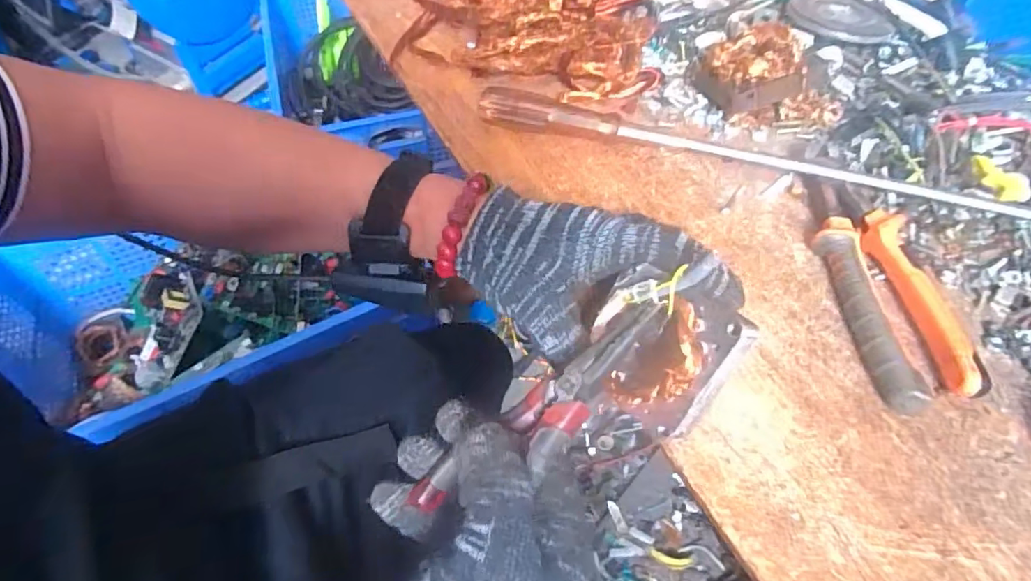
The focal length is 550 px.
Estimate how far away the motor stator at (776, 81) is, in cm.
42.8
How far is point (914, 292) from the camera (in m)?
0.345
